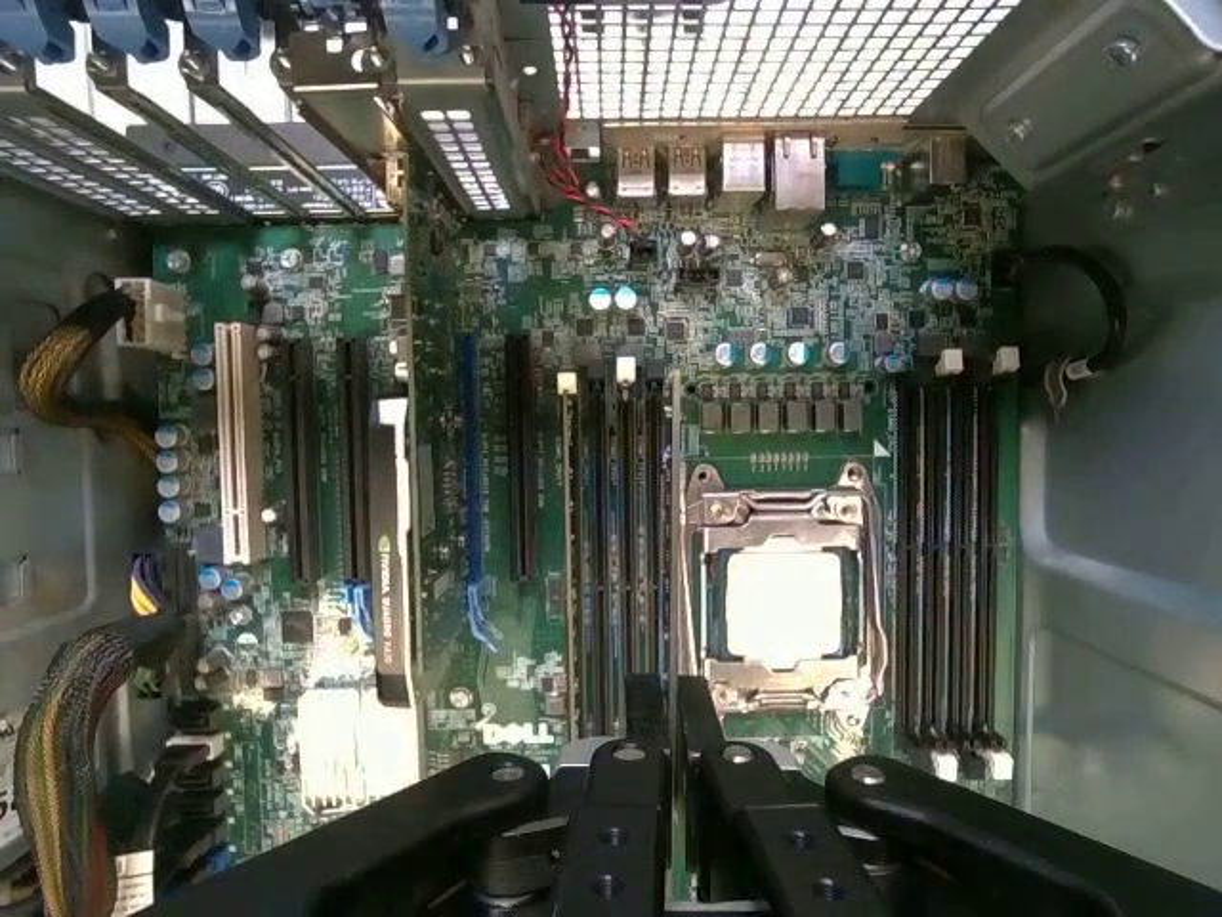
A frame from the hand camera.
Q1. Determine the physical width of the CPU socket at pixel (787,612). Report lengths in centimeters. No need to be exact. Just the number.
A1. 7

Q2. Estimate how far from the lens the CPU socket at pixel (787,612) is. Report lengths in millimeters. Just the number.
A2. 277

